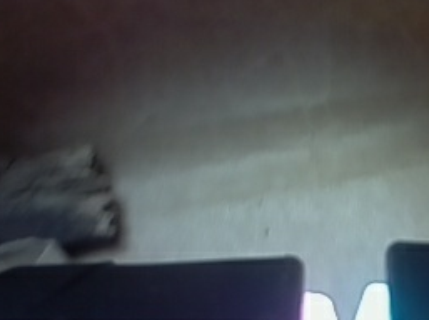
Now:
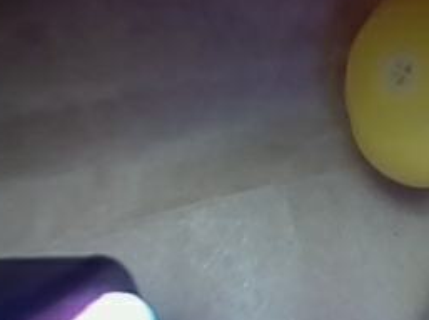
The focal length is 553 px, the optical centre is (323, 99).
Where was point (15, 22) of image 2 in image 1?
[269, 53]
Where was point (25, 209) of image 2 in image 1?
[268, 171]
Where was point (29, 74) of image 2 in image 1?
[273, 86]
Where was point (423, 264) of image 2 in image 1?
out of view
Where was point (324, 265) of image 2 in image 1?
out of view
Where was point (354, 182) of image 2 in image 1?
out of view
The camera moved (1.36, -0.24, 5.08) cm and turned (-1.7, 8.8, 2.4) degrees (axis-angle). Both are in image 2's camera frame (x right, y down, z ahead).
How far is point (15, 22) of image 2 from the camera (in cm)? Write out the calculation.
Match in image 1: (269, 53)
Lens distortion: too large to triangulate
Estimated depth ≈ 8.7 cm
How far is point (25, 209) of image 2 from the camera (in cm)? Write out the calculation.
Match in image 1: (268, 171)
Lens distortion: too large to triangulate
Estimated depth ≈ 8.8 cm
